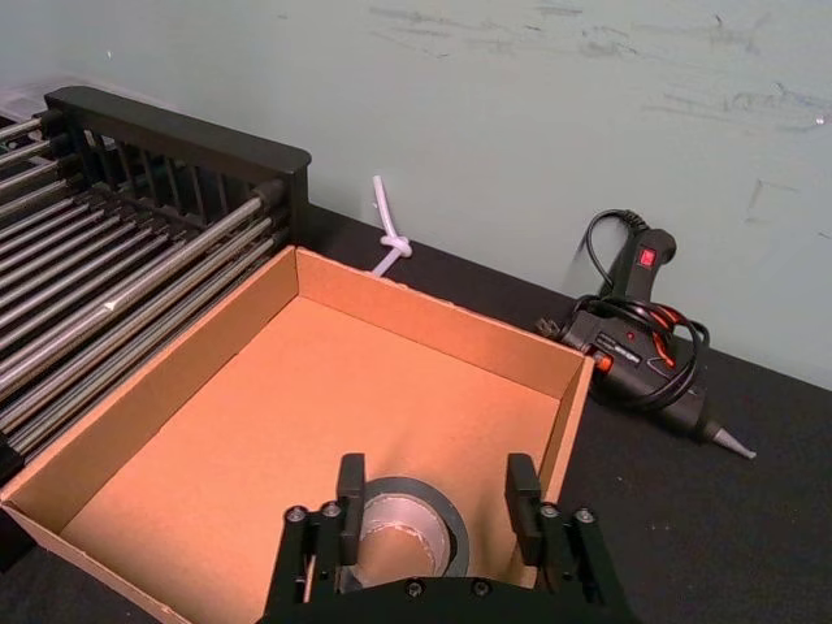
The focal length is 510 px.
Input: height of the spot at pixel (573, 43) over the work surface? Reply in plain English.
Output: Its height is 163 millimeters.
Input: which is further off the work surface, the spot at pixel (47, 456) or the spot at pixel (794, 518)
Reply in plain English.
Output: It's the spot at pixel (47, 456).
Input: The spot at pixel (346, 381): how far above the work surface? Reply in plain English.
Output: It's 0 millimeters up.
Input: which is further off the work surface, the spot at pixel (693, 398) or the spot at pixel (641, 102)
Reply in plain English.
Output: It's the spot at pixel (641, 102).
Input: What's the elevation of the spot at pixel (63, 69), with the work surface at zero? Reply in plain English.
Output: Its height is 47 millimeters.
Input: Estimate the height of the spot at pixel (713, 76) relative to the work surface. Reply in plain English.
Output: It's 162 millimeters up.
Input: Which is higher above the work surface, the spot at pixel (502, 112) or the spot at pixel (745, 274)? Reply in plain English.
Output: It's the spot at pixel (502, 112).
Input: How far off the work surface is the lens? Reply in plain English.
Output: The camera is at 235 millimeters.
